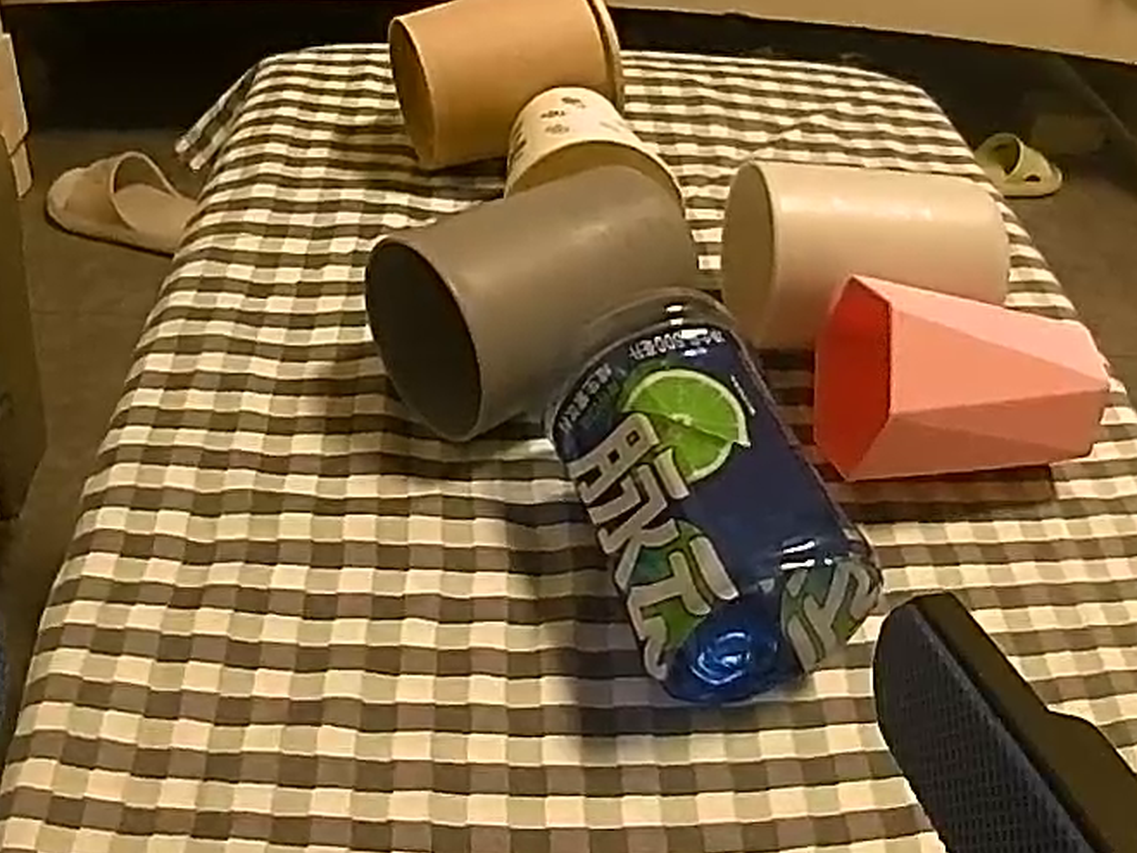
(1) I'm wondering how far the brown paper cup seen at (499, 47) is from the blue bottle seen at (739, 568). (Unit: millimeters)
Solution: 278 mm
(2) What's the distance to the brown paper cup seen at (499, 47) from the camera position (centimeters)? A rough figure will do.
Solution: 46 cm
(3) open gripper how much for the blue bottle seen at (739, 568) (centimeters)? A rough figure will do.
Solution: 6 cm
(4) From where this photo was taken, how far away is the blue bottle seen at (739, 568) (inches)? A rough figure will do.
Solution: 10 in
